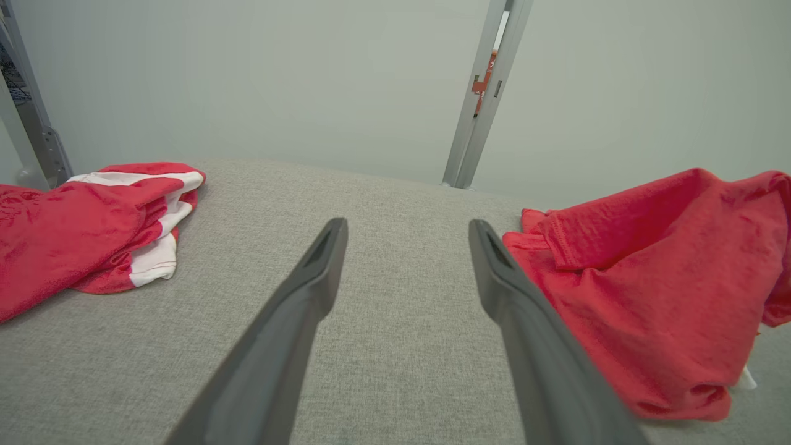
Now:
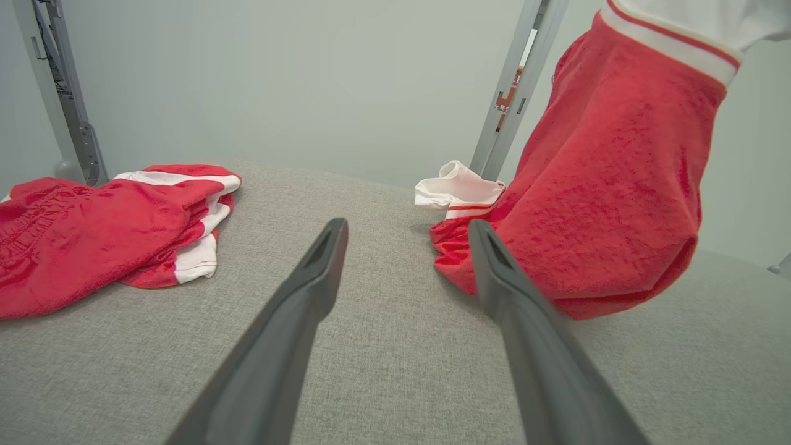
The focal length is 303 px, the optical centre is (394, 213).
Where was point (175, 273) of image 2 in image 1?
[131, 276]
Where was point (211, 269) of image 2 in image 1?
[170, 270]
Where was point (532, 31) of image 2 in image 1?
[505, 13]
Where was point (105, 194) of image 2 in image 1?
[55, 198]
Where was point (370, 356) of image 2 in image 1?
[339, 350]
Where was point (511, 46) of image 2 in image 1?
[484, 28]
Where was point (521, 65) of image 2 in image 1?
[495, 49]
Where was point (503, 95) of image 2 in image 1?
[479, 79]
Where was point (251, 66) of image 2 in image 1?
[217, 59]
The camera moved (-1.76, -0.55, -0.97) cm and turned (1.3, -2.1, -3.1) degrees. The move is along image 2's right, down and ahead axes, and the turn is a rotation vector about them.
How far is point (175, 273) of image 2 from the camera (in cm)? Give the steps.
Match in image 1: (131, 276)
Lens distortion: too large to triangulate
Depth by eye ≈ 22.5 cm
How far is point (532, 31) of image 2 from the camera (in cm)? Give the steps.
Match in image 1: (505, 13)
Lens distortion: small
With the camera's turn undone = (505, 13) rotated by (-1.3, 2.1, 3.1) degrees = (527, 26)
Shift in x = 527 - 532 = -5 px, too small to triangulate
Depth by eye ≈ 59.9 cm
